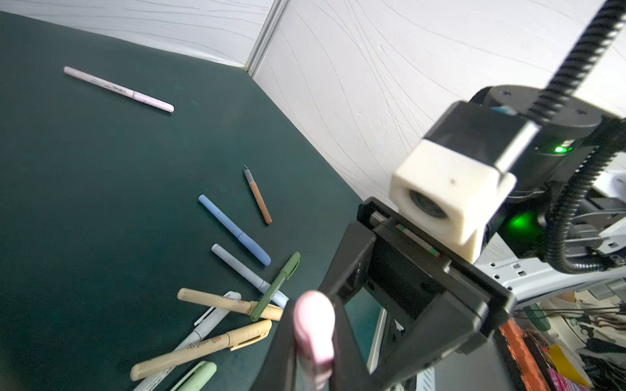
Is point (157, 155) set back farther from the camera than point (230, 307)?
Yes.
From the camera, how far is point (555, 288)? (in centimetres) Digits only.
31.3
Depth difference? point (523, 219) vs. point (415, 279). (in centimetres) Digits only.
4.2
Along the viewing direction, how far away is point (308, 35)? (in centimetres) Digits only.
67.2
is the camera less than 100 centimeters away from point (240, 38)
Yes.
